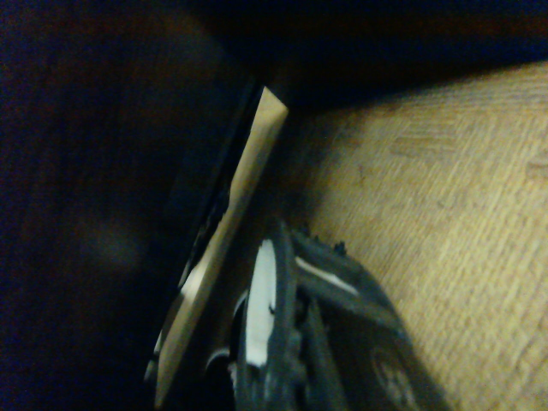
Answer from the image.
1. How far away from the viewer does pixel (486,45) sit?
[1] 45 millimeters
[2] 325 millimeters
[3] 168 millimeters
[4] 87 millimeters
[4] 87 millimeters
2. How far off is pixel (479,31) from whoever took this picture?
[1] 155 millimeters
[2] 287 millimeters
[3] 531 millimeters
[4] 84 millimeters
[4] 84 millimeters
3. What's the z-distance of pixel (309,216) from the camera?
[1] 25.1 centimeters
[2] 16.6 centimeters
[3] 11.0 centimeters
[2] 16.6 centimeters
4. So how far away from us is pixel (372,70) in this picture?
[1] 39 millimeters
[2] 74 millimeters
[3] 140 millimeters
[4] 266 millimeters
[3] 140 millimeters
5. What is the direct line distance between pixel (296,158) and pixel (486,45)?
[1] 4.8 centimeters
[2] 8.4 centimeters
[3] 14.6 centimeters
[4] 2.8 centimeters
[3] 14.6 centimeters
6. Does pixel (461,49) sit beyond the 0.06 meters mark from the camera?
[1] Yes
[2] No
[1] Yes
